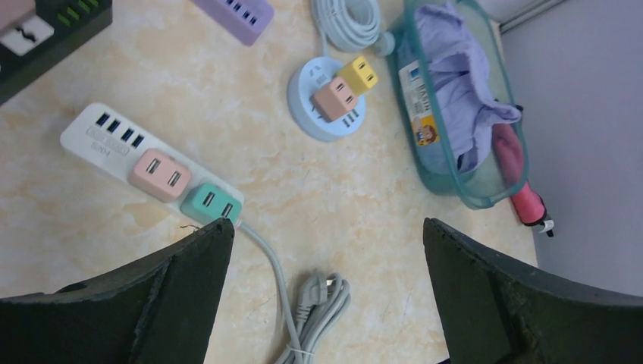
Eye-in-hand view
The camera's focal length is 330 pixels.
**Question:** After a quarter turn clockwise of the image, which of the socket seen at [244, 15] or the teal plug lies closer to the right edge?
**Answer:** the socket

**Question:** Which of the socket or the white power strip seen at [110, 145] does not have the other one to its right, from the camera's view?
**Answer:** the socket

**Question:** To move the teal plug away from the middle of the image, do I slide it left or right?
**Answer:** left

**Question:** In the picture, if the white power strip slid a little to the left, would the sideways gap between the white power strip and the teal plug widen?
**Answer:** yes

**Question:** Scanning this photo from bottom to top, which of the socket or the teal plug do you reach last?
**Answer:** the socket

